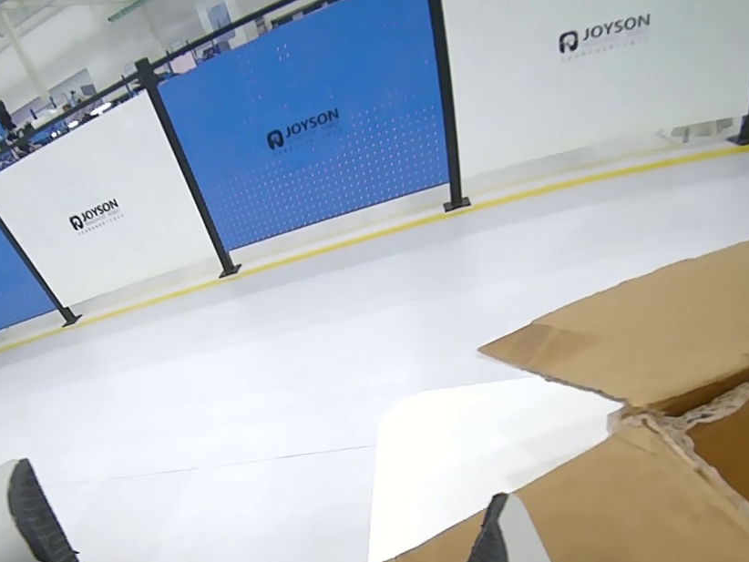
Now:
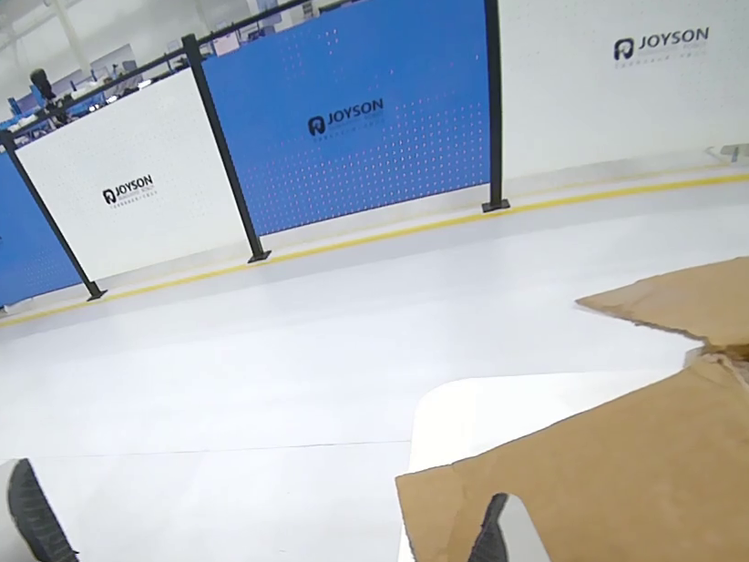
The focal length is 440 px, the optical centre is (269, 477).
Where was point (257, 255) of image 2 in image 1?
[227, 270]
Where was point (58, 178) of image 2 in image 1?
[24, 207]
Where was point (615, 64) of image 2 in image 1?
[561, 57]
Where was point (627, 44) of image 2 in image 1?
[571, 36]
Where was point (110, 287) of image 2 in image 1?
[84, 311]
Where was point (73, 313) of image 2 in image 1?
[48, 341]
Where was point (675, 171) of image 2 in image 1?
[629, 157]
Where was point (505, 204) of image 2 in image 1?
[465, 202]
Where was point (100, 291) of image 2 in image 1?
[75, 317]
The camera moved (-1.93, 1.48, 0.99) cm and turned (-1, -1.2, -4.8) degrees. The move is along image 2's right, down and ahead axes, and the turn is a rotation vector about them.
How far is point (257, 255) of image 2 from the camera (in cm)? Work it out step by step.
In image 1: (227, 270)
Lens distortion: small
Without the rotation = (227, 270) rotated by (1, 1.2, 4.8) degrees = (254, 258)
Shift in x = 254 − 257 = -3 px, too small to triangulate
Depth ≈ 278.4 cm
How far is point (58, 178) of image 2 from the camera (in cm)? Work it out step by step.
In image 1: (24, 207)
Lens distortion: too large to triangulate
Depth ≈ 273.3 cm
